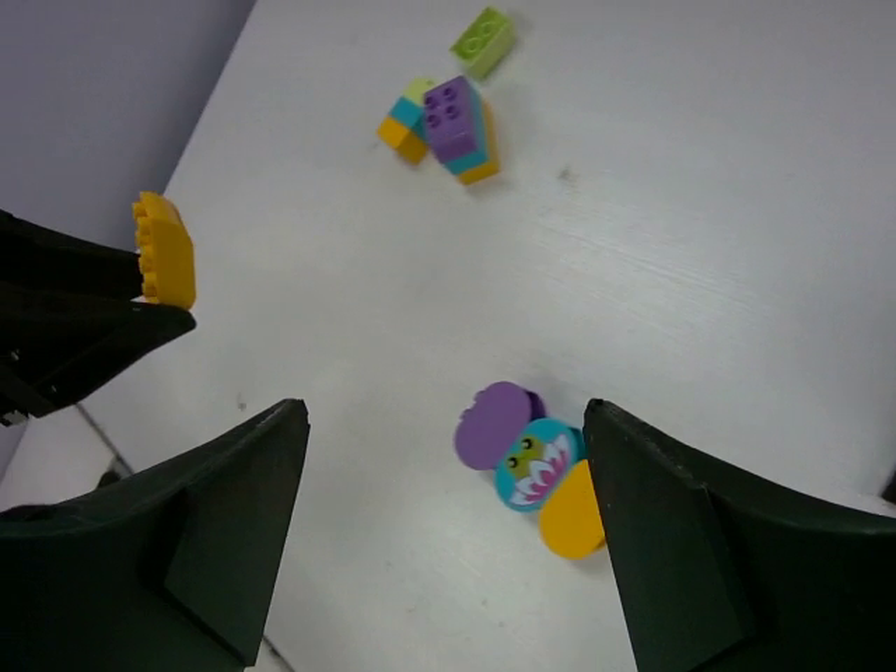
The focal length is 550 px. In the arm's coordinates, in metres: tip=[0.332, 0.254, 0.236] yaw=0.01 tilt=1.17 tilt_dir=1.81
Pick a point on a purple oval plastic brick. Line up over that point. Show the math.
Purple oval plastic brick: pixel (506, 406)
Going straight down, the gripper lands at: (626, 449)
Error right in the image ≈ -0.067 m
Error up in the image ≈ 0.028 m
Image right, in the arm's axes = (cos(yaw), sin(yaw)) = (cos(0.01), sin(0.01)) = (1.000, 0.010)
Image up, in the arm's axes = (-sin(yaw), cos(yaw)) = (-0.010, 1.000)
Move = error right × image right + error up × image up = -0.067 × (1.000, 0.010) + 0.028 × (-0.010, 1.000) = (-0.067, 0.027) m
Target = tip + move = (0.332, 0.254) + (-0.067, 0.027) = (0.265, 0.281) m
Length of the move = √((-0.067)² + 0.027²) = 0.072 m
Lined up before moving (within 0.02 m)? 0.072 ≥ 0.02, so no
